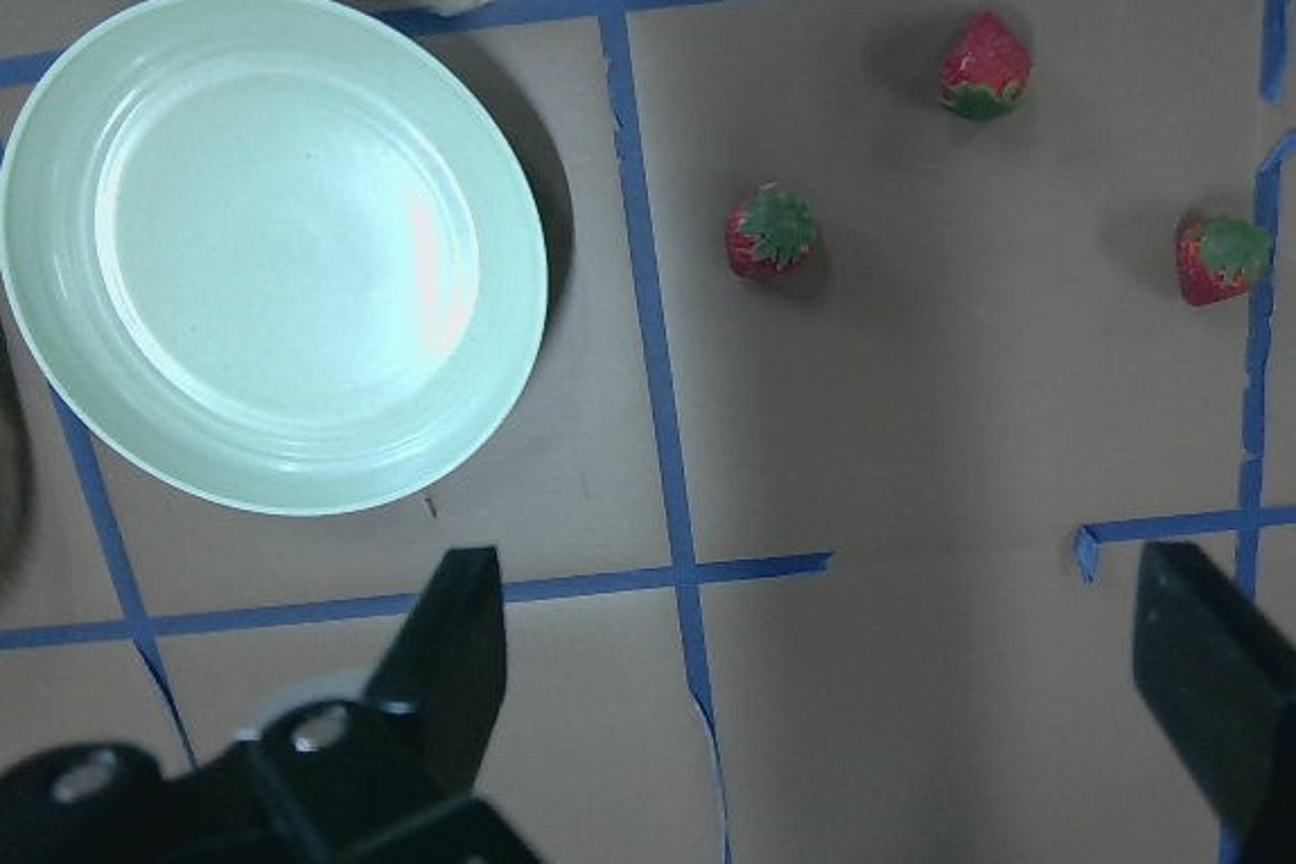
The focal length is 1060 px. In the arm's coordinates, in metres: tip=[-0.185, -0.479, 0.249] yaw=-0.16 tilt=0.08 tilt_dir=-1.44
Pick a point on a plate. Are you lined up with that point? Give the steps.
Plate: at (274, 260)
Spot straight below the gripper: (772, 252)
Offset right in the picture ≈ -0.186 m
Offset up in the picture ≈ -0.006 m
Picture right, in the arm's axes = (cos(yaw), sin(yaw)) = (cos(-0.16), sin(-0.16)) = (0.987, -0.159)
Picture up, in the arm's axes = (-sin(yaw), cos(yaw)) = (0.159, 0.987)
Move = offset right × picture right + offset up × picture up = -0.186 × (0.987, -0.159) + (-0.006) × (0.159, 0.987) = (-0.185, 0.024) m
Target = tip + move = (-0.185, -0.479) + (-0.185, 0.024) = (-0.370, -0.455) m
Length of the move = √((-0.185)² + 0.024²) = 0.187 m
Lined up (within 0.02 m)? 0.187 ≥ 0.02, so no
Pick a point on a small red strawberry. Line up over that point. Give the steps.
Small red strawberry: at (985, 68)
Spot straight below the gripper: (772, 252)
Offset right in the picture ≈ 0.072 m
Offset up in the picture ≈ 0.061 m
Picture right, in the arm's axes = (cos(yaw), sin(yaw)) = (cos(-0.16), sin(-0.16)) = (0.987, -0.159)
Picture up, in the arm's axes = (-sin(yaw), cos(yaw)) = (0.159, 0.987)
Move = offset right × picture right + offset up × picture up = 0.072 × (0.987, -0.159) + 0.061 × (0.159, 0.987) = (0.081, 0.049) m
Target = tip + move = (-0.185, -0.479) + (0.081, 0.049) = (-0.104, -0.430) m
Length of the move = √(0.081² + 0.049²) = 0.095 m
Lined up already (within 0.02 m)? 0.095 ≥ 0.02, so no
